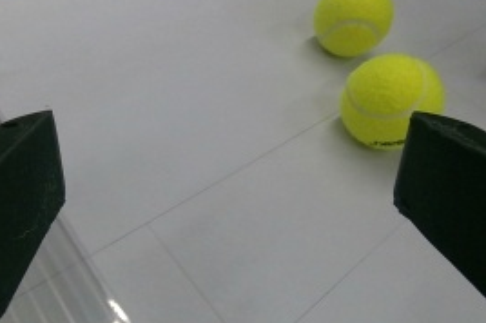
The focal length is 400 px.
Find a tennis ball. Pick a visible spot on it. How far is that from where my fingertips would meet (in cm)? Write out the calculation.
Where the fingertips would meet: pixel (222, 148), depth ≈ 10.8 cm
Tennis ball: pixel (356, 9), depth ≈ 31.8 cm
Ahead = object depth - fingertip depth = 31.8 - 10.8 = 21.0 cm
Right of the fingertips ≈ 11.8 cm
Down from the fingertips ≈ -12.2 cm
Distance = √(ahead² + right² + down²) = √(21.0² + 11.8² + (-12.2)²) = 27.0 cm
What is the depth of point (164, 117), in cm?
28.2
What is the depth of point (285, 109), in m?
0.306
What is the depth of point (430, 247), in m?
0.244
